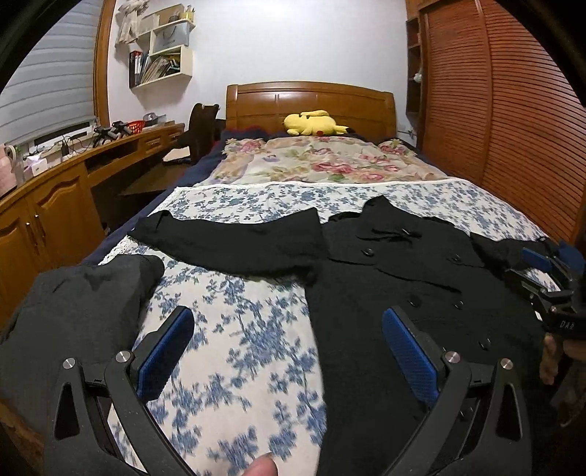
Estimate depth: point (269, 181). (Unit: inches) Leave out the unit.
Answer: 28.6
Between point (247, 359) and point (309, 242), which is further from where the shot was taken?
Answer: point (309, 242)
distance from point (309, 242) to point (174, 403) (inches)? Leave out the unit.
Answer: 11.3
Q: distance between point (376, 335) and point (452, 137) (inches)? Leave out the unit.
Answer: 55.7
